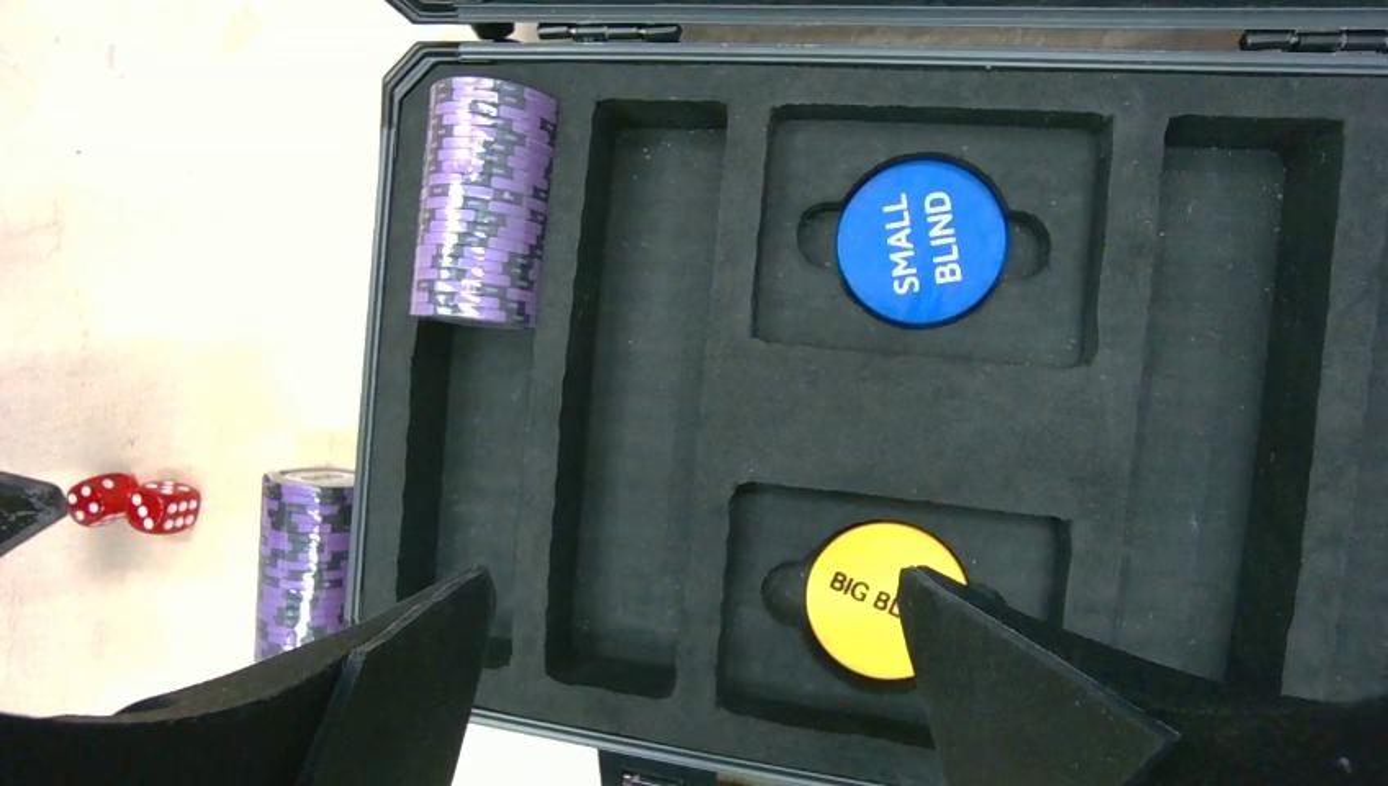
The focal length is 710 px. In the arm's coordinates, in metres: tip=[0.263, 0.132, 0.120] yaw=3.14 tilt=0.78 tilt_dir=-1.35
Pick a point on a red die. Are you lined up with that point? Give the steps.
Red die: at (161, 511)
Where the gripper would land if lowered vertically: (740, 529)
Offset right in the picture ≈ -0.239 m
Offset up in the picture ≈ -0.003 m
Picture right, in the arm's axes = (cos(yaw), sin(yaw)) = (cos(3.14), sin(3.14)) = (-1.000, 0.002)
Picture up, in the arm's axes = (-sin(yaw), cos(yaw)) = (-0.002, -1.000)
Move = offset right × picture right + offset up × picture up = -0.239 × (-1.000, 0.002) + (-0.003) × (-0.002, -1.000) = (0.239, 0.003) m
New position = tip + move = (0.263, 0.132) + (0.239, 0.003) = (0.502, 0.135) m
Distance to move = √(0.239² + 0.003²) = 0.239 m
Lined up (within 0.02 m)? 0.239 ≥ 0.02, so no
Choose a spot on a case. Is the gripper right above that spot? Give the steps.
Case: at (1120, 433)
Where the gripper would land if lowered vertically: (740, 529)
Offset right in the picture ≈ 0.101 m
Offset up in the picture ≈ 0.028 m
Picture right, in the arm's axes = (cos(yaw), sin(yaw)) = (cos(3.14), sin(3.14)) = (-1.000, 0.002)
Picture up, in the arm's axes = (-sin(yaw), cos(yaw)) = (-0.002, -1.000)
Move = offset right × picture right + offset up × picture up = 0.101 × (-1.000, 0.002) + 0.028 × (-0.002, -1.000) = (-0.101, -0.028) m
New position = tip + move = (0.263, 0.132) + (-0.101, -0.028) = (0.162, 0.104) m
Distance to move = √((-0.101)² + (-0.028)²) = 0.105 m
Lined up (within 0.02 m)? 0.105 ≥ 0.02, so no
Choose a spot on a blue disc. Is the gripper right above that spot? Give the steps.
Blue disc: at (922, 221)
Where the gripper would land if lowered vertically: (740, 529)
Offset right in the picture ≈ 0.053 m
Offset up in the picture ≈ 0.090 m
Picture right, in the arm's axes = (cos(yaw), sin(yaw)) = (cos(3.14), sin(3.14)) = (-1.000, 0.002)
Picture up, in the arm's axes = (-sin(yaw), cos(yaw)) = (-0.002, -1.000)
Move = offset right × picture right + offset up × picture up = 0.053 × (-1.000, 0.002) + 0.090 × (-0.002, -1.000) = (-0.053, -0.090) m
New position = tip + move = (0.263, 0.132) + (-0.053, -0.090) = (0.210, 0.042) m
Distance to move = √((-0.053)² + (-0.090)²) = 0.104 m
Lined up (within 0.02 m)? 0.104 ≥ 0.02, so no
